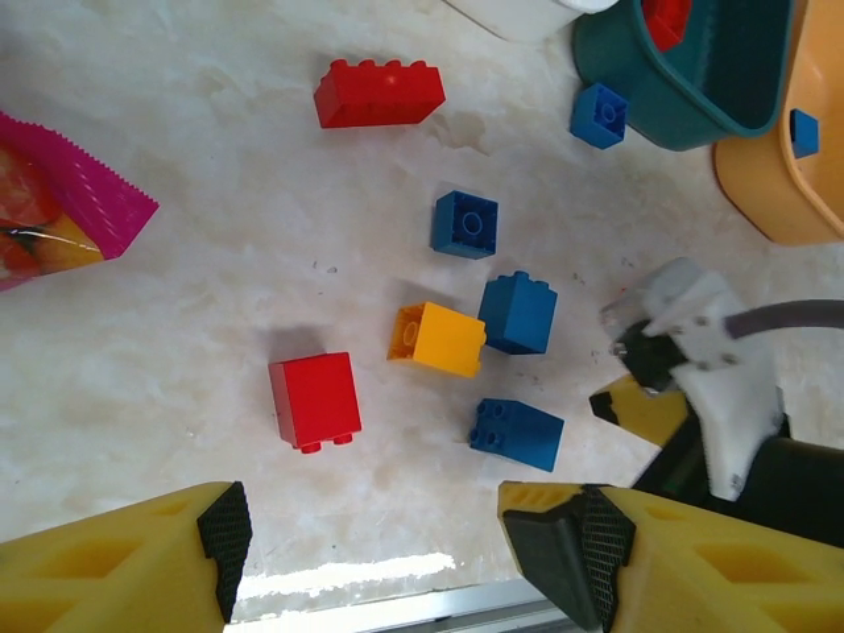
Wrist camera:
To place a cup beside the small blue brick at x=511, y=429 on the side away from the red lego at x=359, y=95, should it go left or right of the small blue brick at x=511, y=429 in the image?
right

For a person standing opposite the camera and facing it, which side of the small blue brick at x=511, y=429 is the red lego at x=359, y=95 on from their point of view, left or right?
right

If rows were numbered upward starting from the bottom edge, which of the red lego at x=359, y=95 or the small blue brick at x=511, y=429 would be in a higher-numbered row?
the red lego

